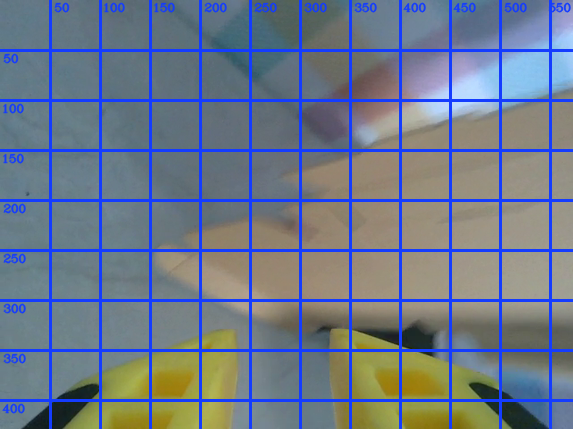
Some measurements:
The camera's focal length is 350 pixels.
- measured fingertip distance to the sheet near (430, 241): 0.168 meters.
